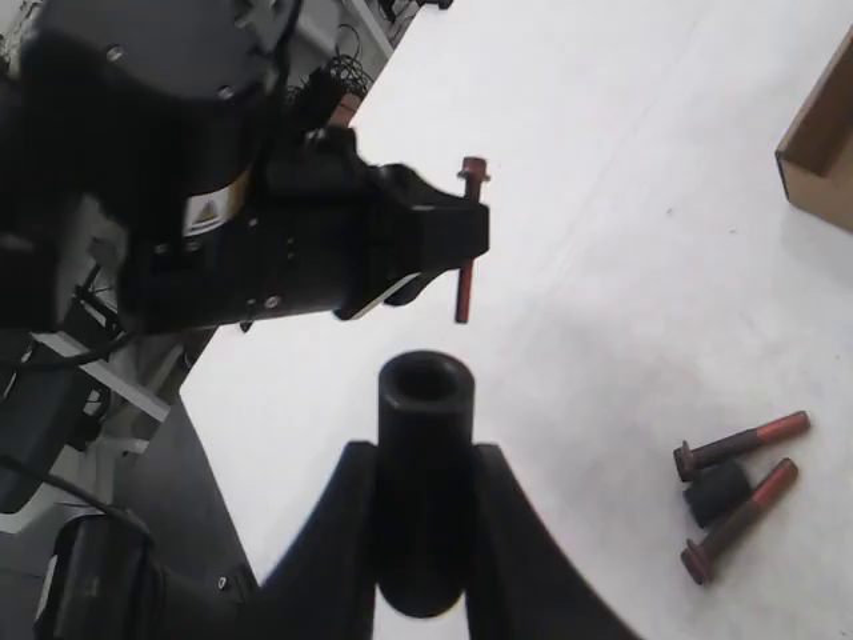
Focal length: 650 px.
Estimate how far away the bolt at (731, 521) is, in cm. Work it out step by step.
True size ≈ 7.7 cm
Opposite edges: (689, 572), (785, 458)
Size in pixels = sqrt((785 - 689)^2 + (572 - 458)^2) = 149 px
Depth = focal length * true size / size in pixels = 650 * 7.7 / 149 = 33.6 cm
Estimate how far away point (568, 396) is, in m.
0.443
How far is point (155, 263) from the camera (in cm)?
21.7
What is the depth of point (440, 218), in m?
0.260
